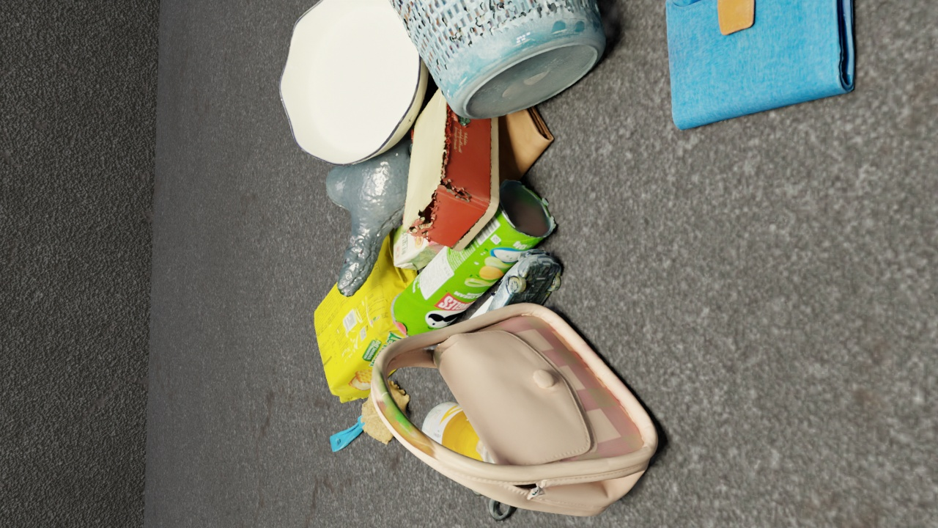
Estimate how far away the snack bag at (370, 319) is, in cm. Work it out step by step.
Opposite edges: (408, 269), (332, 394)
Actual size across the line of sight ≈ 20.3 cm
Size in pixels = √((408 − 332)² + (394 − 269)²) = 146 px
Focal length ≈ 670 px
Depth = focal length × actual size ÷ size in pixels = 670 × 20.3 ÷ 146 = 93.2 cm
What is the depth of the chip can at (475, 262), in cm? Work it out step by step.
Opposite edges: (537, 194), (405, 335)
Actual size across the line of sight ≈ 21.1 cm
Size in pixels = √((537 − 405)² + (335 − 194)²) = 193 px
Depth = focal length × actual size ÷ size in pixels = 670 × 21.1 ÷ 193 = 73.2 cm
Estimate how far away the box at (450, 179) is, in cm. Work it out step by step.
Opposite edges: (441, 92), (425, 239)
Actual size across the line of sight ≈ 14.9 cm
Size in pixels = √((441 − 425)² + (239 − 92)²) = 148 px
Depth = focal length × actual size ÷ size in pixels = 670 × 14.9 ÷ 148 = 67.5 cm
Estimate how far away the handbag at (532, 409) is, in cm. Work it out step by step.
Opposite edges: (375, 409), (646, 409)
Actual size across the line of sight ≈ 22.4 cm
Size in pixels = 646 − 375 = 271 px
Depth = focal length × actual size ÷ size in pixels = 670 × 22.4 ÷ 271 = 55.4 cm
